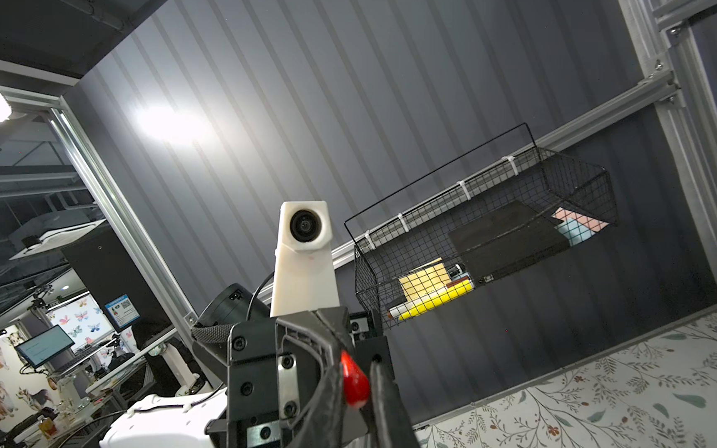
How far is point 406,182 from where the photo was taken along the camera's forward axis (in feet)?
1.760

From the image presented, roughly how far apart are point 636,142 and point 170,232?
910 millimetres

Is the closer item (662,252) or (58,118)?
(662,252)

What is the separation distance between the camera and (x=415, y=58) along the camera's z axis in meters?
0.493

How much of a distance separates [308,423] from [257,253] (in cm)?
57.1

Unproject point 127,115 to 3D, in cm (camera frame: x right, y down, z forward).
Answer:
(-47.8, -20.9, 57.7)

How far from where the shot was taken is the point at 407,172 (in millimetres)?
533

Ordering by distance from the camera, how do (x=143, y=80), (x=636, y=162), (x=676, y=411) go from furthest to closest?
(x=143, y=80) > (x=636, y=162) > (x=676, y=411)

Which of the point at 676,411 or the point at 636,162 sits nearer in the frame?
the point at 676,411

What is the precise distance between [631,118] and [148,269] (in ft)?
3.184

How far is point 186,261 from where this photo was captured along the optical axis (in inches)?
24.56

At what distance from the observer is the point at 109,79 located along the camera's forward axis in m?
0.567

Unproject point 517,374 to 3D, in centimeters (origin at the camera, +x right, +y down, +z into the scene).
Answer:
(32.7, 28.6, 57.4)

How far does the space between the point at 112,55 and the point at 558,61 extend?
0.839 m

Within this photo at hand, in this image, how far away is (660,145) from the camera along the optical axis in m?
0.470

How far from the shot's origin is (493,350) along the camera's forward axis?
0.574m

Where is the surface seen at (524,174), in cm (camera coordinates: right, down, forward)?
(30.1, -8.5, 50.4)

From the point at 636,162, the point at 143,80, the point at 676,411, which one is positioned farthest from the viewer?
the point at 143,80

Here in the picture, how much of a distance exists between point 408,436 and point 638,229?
0.654m

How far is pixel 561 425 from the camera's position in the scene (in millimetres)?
454

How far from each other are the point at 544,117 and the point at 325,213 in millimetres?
492

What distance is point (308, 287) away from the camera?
0.565 ft

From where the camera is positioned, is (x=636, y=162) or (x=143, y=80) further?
(x=143, y=80)
